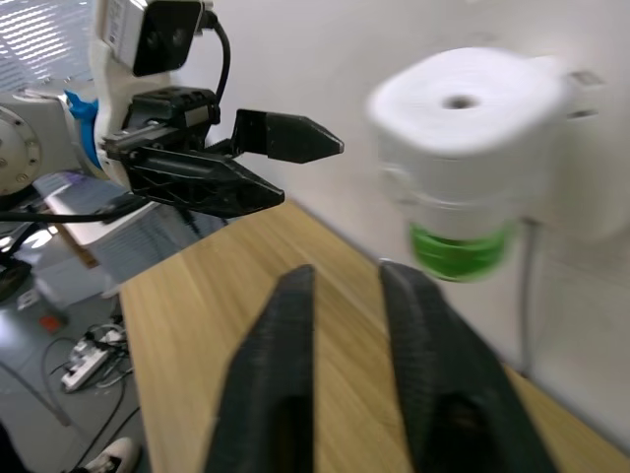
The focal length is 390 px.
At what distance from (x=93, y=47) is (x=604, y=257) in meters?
0.289

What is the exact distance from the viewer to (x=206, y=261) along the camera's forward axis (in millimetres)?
559

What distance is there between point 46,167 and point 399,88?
0.750 ft

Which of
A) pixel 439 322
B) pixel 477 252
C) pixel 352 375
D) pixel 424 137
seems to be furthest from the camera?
pixel 352 375

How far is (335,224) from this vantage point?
1.722 feet

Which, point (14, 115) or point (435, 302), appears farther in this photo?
point (14, 115)

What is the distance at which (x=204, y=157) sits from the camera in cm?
17.9

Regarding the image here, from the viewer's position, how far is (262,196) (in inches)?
6.36

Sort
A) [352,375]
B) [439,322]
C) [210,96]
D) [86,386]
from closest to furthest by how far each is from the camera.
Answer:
[439,322] < [210,96] < [352,375] < [86,386]

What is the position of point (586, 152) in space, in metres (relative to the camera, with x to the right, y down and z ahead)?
(0.108, -0.032, 0.152)

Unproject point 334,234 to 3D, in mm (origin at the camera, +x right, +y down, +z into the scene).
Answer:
(26, 0, 525)

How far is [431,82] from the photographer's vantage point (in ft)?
0.459

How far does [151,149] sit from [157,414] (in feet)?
0.944

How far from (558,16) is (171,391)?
41.5 cm

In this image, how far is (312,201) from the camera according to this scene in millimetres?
557

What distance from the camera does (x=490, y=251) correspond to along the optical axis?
156mm

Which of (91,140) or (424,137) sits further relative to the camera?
(91,140)

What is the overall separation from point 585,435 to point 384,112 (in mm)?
270

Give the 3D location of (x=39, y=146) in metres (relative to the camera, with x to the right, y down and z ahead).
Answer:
(-0.172, -0.055, 0.239)

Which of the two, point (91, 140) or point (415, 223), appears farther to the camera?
point (91, 140)

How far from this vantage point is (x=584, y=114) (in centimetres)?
14.4

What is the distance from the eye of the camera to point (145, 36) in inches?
7.25

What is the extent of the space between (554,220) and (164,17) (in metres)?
0.212
